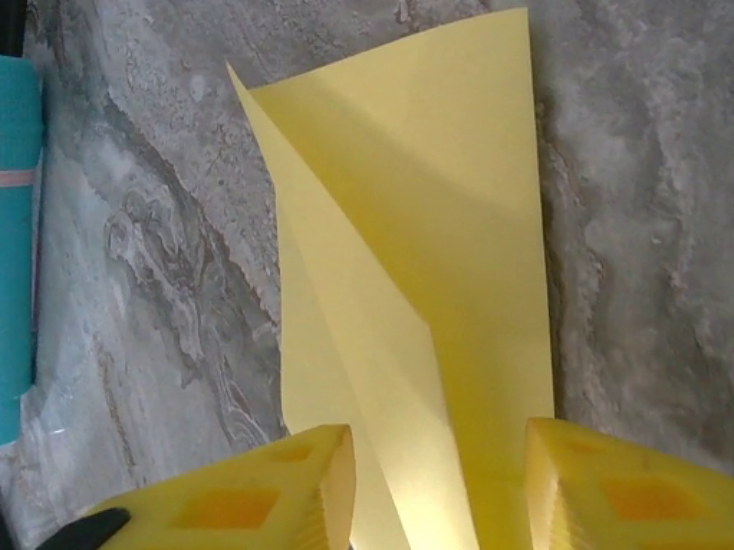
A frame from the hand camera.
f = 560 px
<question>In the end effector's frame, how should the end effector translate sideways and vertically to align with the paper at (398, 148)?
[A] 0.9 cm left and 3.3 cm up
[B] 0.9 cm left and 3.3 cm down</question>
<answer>A</answer>
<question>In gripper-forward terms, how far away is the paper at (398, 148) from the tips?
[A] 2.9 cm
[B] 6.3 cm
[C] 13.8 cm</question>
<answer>B</answer>
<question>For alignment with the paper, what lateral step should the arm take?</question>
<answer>0.9 cm left.</answer>
